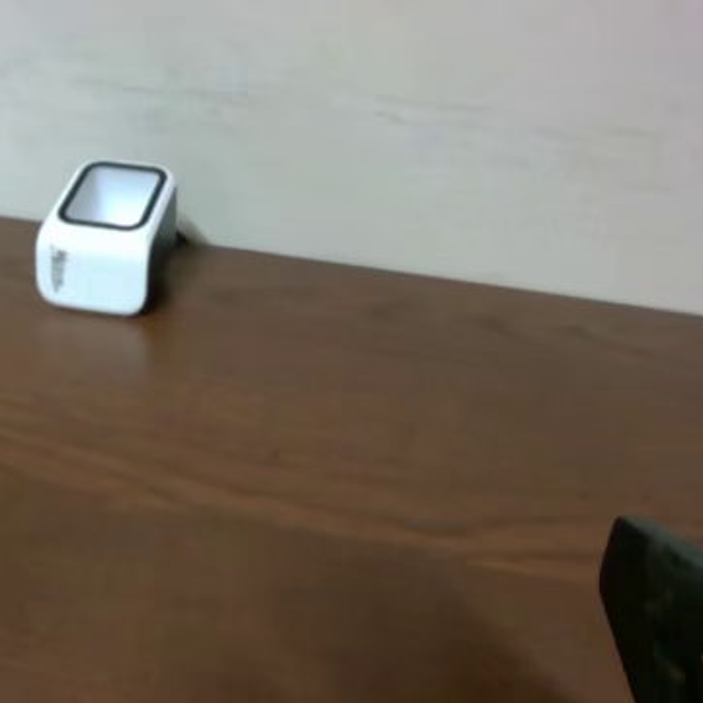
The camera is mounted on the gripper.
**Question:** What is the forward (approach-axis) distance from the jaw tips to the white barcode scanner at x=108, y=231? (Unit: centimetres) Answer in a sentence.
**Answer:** The axial distance from the jaws to the white barcode scanner at x=108, y=231 is 38.3 centimetres.

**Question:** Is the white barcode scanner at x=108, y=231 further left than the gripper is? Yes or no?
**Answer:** Yes.

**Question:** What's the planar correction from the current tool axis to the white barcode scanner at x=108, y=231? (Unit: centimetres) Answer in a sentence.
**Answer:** To line the gripper up with the white barcode scanner at x=108, y=231 in its own frame, it should move 12.3 centimetres to the left and 4.2 centimetres down.

